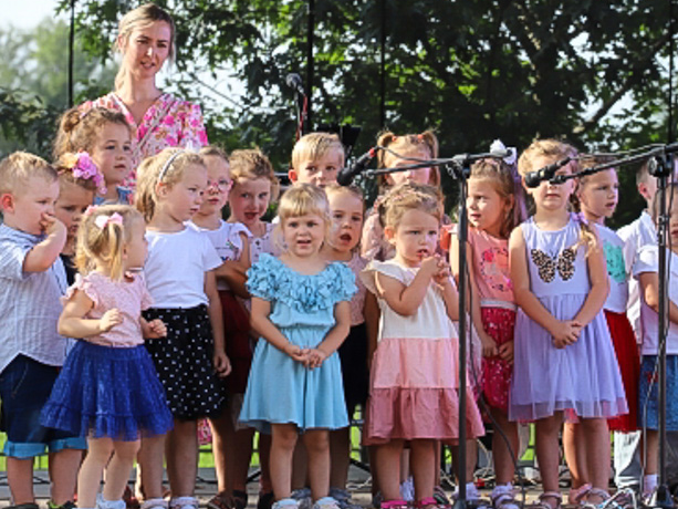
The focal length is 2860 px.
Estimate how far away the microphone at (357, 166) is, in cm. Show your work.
Edge pixels: (338, 184), (379, 148)
Real size across the view: about 19.7 cm
Size in the image = sqrt((379 - 338)^2 + (184 - 148)^2) = 55 px
Distance from the camera = focal length * real size / size in the image = 2860 * 19.7 / 55 = 1024.4 cm
